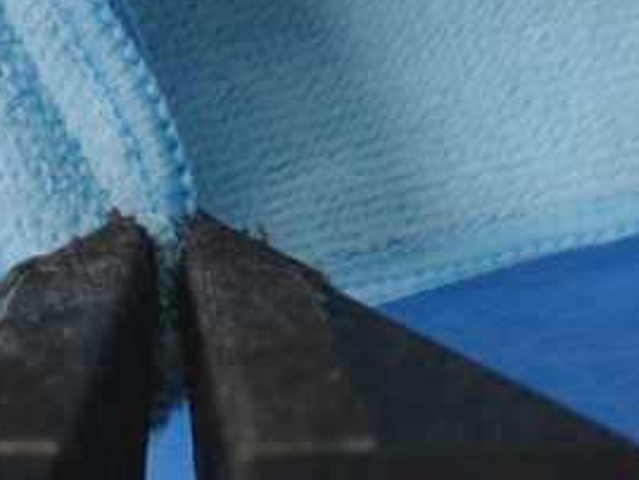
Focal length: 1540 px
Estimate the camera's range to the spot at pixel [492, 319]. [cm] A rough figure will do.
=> 20 centimetres
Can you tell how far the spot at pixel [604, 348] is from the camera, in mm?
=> 205 millimetres
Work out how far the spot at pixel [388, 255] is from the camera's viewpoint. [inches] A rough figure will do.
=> 8 inches
